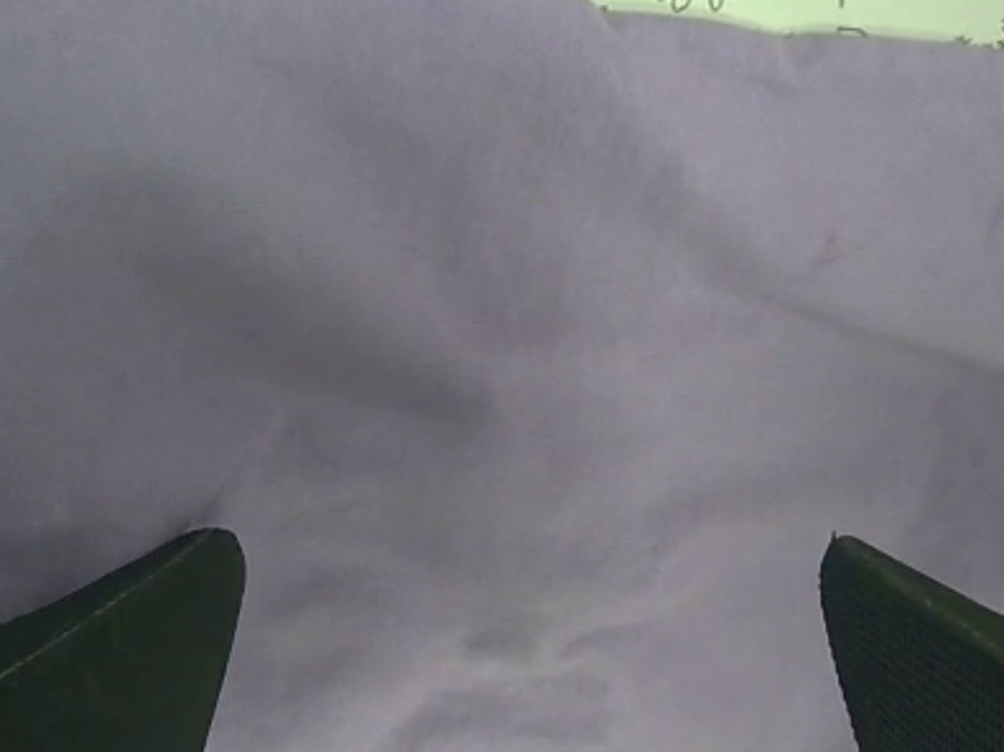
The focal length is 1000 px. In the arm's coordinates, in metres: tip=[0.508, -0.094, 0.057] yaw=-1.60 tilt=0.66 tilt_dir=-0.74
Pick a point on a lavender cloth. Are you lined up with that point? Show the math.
Lavender cloth: pixel (533, 312)
Spot straight below the gripper: (436, 469)
Error right in the image ≈ 0.018 m
Error up in the image ≈ 0.027 m
Image right, in the arm's axes = (cos(yaw), sin(yaw)) = (cos(-1.60), sin(-1.60)) = (-0.029, -1.000)
Image up, in the arm's axes = (-sin(yaw), cos(yaw)) = (1.000, -0.029)
Move = error right × image right + error up × image up = 0.018 × (-0.029, -1.000) + 0.027 × (1.000, -0.029) = (0.026, -0.019) m
Goal = tip + move = (0.508, -0.094) + (0.026, -0.019) = (0.534, -0.113) m
Distance to move = √(0.026² + (-0.019)²) = 0.032 m
Lined up (within 0.02 m)? 0.032 ≥ 0.02, so no
